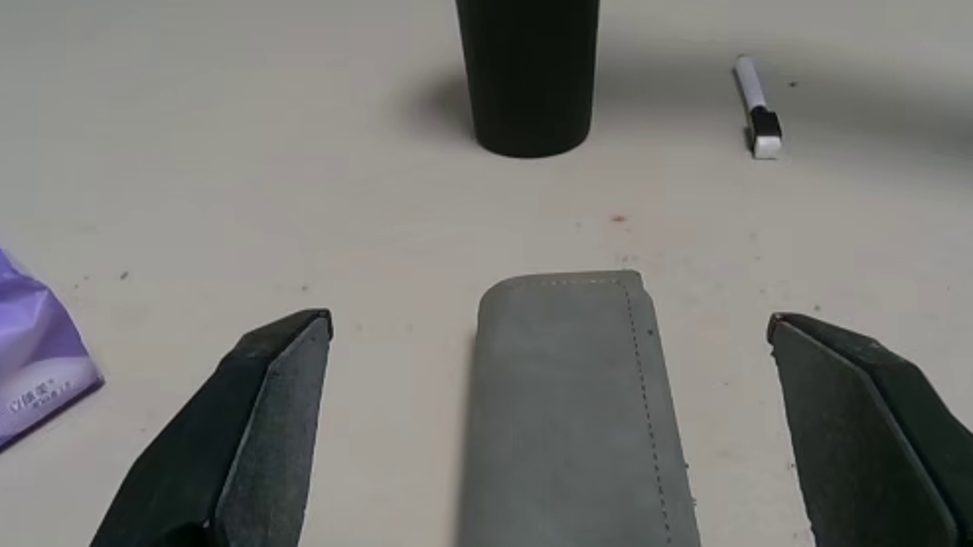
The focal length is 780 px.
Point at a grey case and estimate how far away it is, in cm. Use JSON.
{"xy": [579, 536], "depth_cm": 18.0}
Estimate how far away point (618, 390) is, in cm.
21.6
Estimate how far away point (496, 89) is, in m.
0.36
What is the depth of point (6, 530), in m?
0.22
